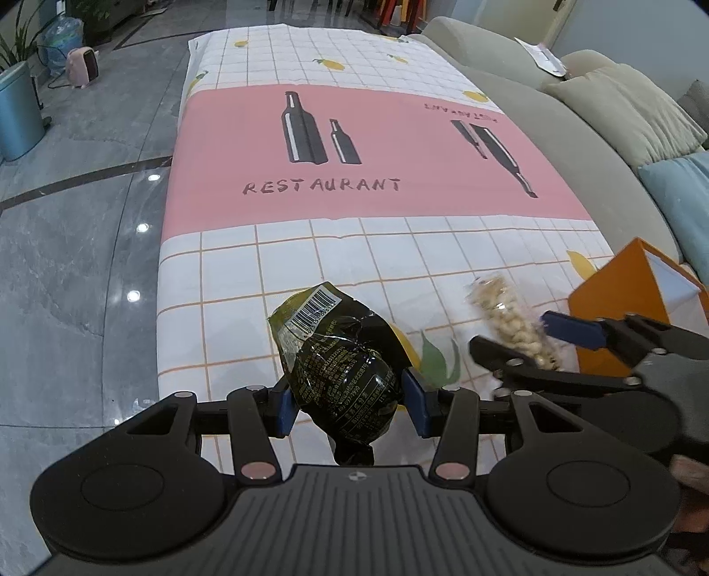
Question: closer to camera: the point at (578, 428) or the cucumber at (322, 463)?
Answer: not in this picture

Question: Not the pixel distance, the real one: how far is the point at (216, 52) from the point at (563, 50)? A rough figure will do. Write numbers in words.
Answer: two hundred forty-eight centimetres

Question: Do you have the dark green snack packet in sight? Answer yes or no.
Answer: yes

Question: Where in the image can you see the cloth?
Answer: (355, 146)

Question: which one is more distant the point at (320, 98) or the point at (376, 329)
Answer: the point at (320, 98)

